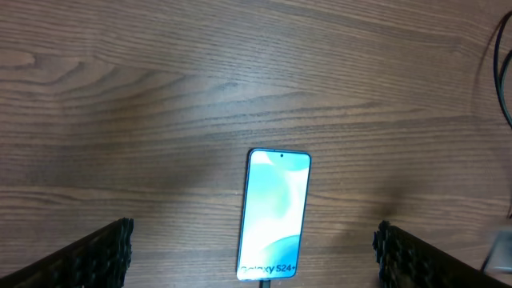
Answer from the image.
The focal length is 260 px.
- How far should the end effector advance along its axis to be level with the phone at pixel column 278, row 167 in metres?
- 0.185m.
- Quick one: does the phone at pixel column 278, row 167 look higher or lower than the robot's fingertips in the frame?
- Higher.
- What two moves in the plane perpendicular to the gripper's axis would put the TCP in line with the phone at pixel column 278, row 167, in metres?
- 0.025m to the right, 0.082m down.
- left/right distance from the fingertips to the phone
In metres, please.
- 0.025m to the right.
